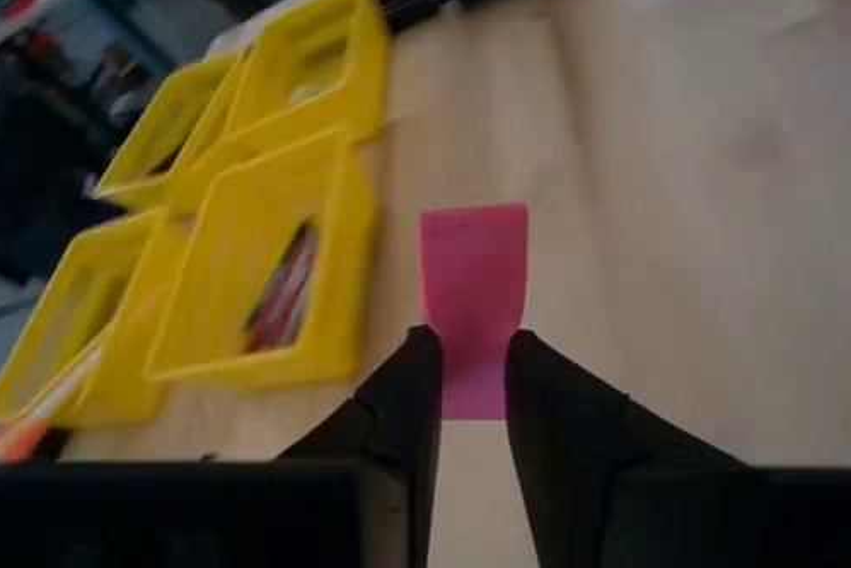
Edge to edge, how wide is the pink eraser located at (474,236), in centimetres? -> The pink eraser located at (474,236): about 1.9 cm.
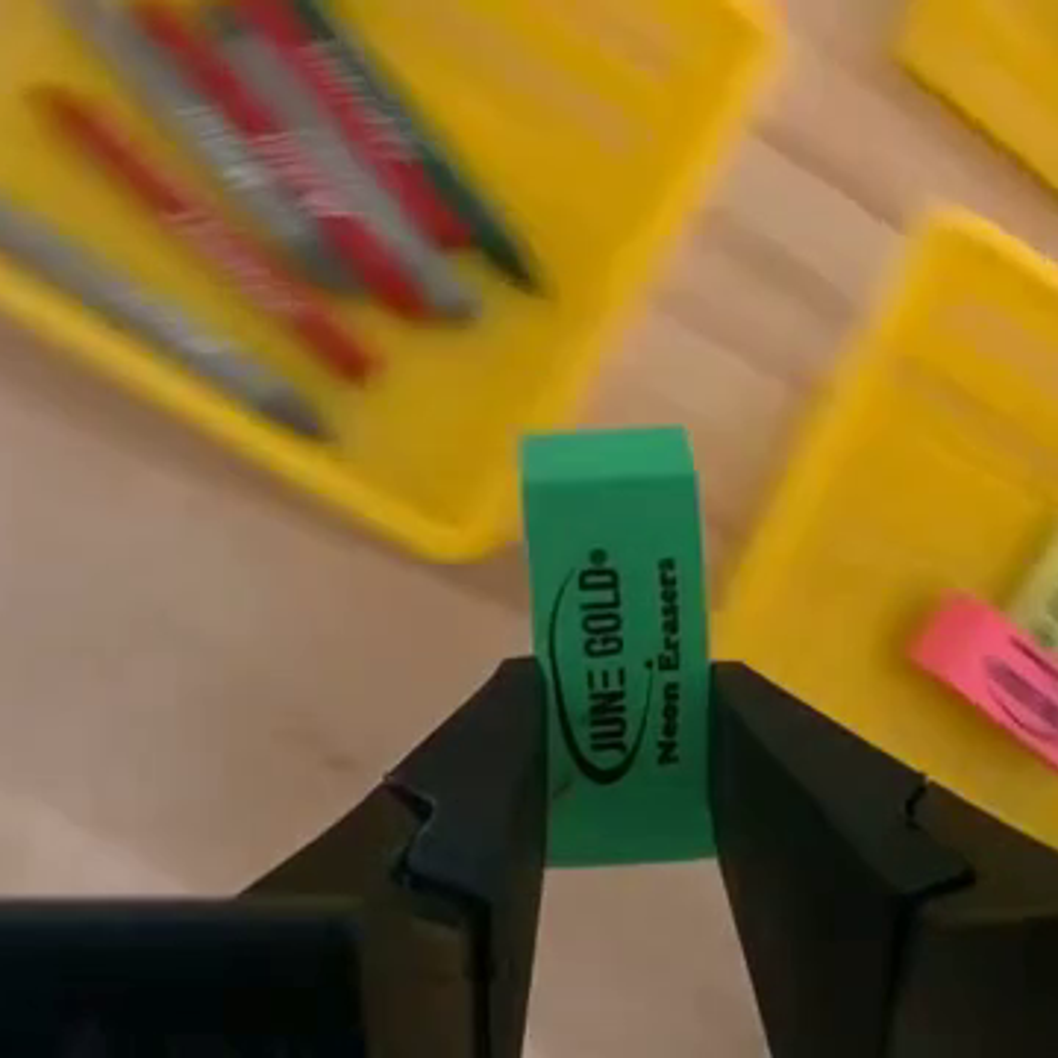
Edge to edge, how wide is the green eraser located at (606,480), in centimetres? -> The green eraser located at (606,480): about 1.8 cm.
